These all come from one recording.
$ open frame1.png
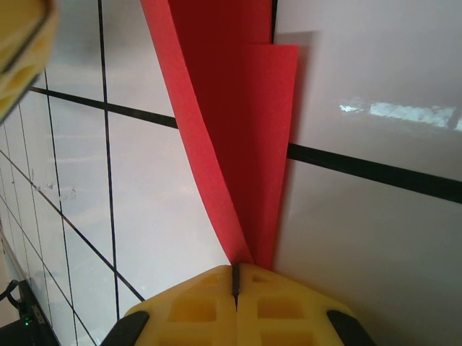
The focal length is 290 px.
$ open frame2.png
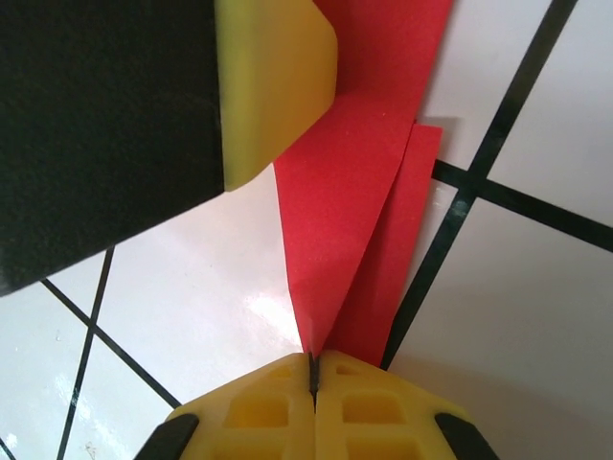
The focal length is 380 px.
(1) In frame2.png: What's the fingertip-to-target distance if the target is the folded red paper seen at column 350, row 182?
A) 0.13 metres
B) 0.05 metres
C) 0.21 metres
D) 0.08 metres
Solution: B
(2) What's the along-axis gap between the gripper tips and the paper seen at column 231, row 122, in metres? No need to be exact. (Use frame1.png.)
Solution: 0.01 metres
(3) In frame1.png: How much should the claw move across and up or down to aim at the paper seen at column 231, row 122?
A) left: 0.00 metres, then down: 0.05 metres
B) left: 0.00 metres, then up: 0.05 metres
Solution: B
